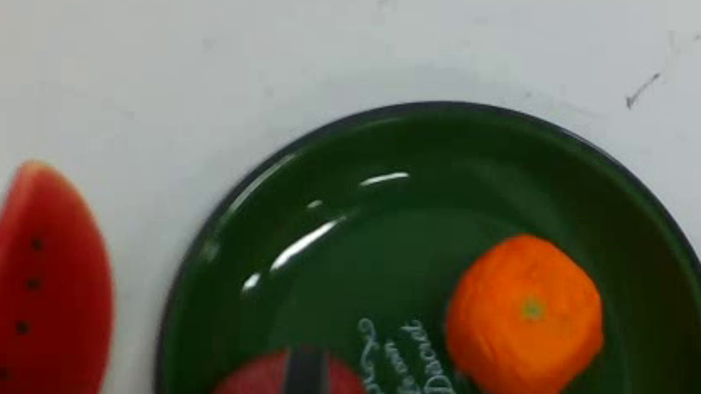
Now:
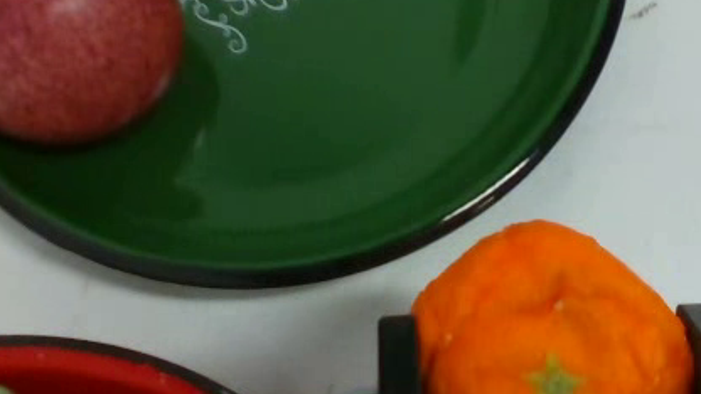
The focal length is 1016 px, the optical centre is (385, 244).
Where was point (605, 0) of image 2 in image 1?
out of view
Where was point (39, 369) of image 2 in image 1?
out of view
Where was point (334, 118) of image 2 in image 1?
out of view
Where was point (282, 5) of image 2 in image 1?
out of view
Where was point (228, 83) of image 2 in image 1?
out of view
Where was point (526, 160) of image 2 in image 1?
out of view
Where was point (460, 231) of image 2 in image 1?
out of view
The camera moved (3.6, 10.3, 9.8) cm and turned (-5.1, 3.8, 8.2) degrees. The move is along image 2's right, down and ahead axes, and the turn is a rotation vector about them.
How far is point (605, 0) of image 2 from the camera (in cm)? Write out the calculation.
In image 1: out of view, so can't triangulate
Depth: about 29.4 cm
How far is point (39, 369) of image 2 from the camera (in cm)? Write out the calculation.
In image 1: out of view, so can't triangulate
Depth: about 26.3 cm
